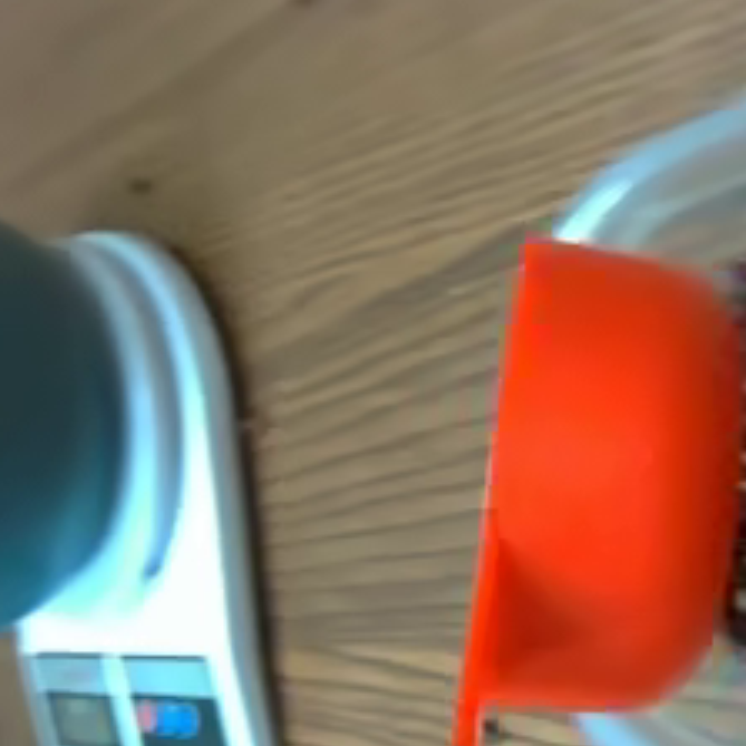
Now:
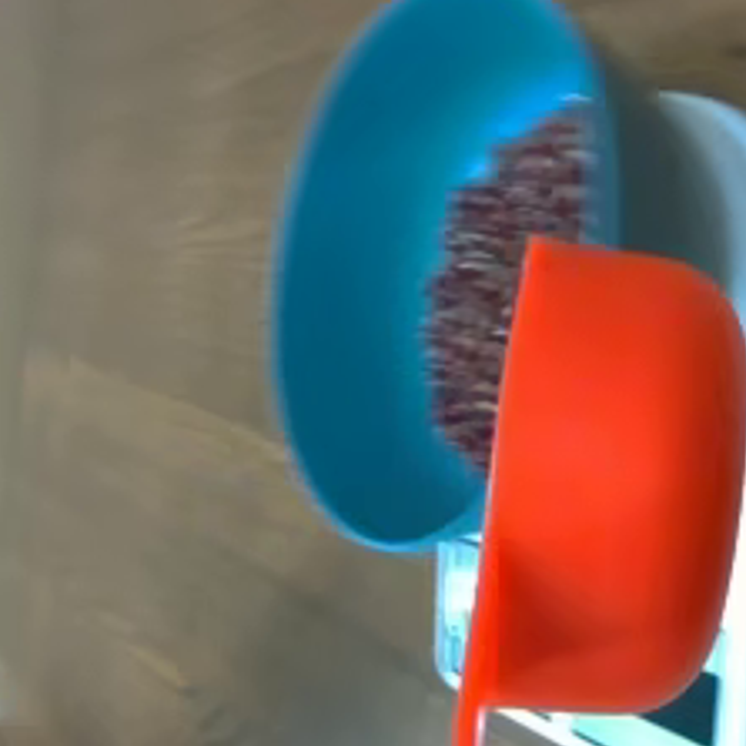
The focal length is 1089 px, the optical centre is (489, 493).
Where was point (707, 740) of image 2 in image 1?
out of view
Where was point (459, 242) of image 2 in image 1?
out of view
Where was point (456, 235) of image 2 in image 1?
out of view
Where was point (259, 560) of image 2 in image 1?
out of view
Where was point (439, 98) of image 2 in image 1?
out of view
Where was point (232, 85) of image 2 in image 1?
out of view
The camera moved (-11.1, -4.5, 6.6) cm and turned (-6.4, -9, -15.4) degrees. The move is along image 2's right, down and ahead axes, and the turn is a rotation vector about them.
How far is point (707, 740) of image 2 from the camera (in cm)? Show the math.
Match in image 1: out of view, so can't triangulate
Depth by eye: about 32.5 cm
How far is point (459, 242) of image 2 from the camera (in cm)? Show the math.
Match in image 1: out of view, so can't triangulate
Depth by eye: about 38.1 cm
